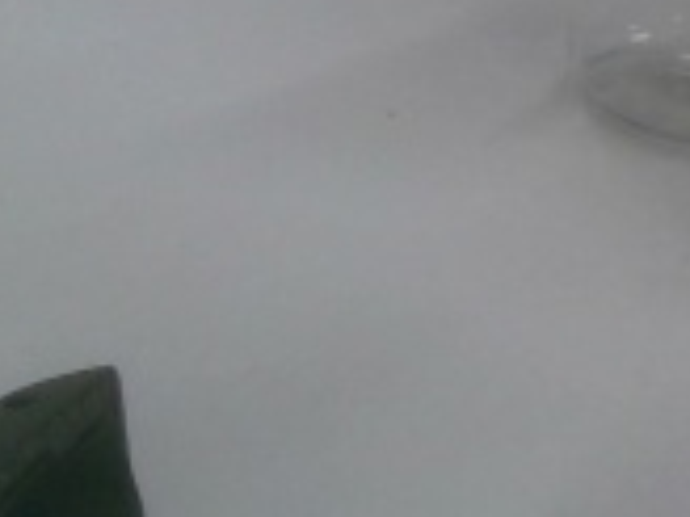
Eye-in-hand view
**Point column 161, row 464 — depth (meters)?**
Roughly 0.163 m from the viewpoint.

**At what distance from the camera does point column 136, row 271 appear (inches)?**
7.9 in from the camera.

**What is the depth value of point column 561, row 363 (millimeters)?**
Roughly 181 mm from the viewpoint.

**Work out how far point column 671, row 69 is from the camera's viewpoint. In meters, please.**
About 0.235 m.

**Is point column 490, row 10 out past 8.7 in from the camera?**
yes

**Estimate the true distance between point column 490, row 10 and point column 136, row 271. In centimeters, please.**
About 15.7 cm.

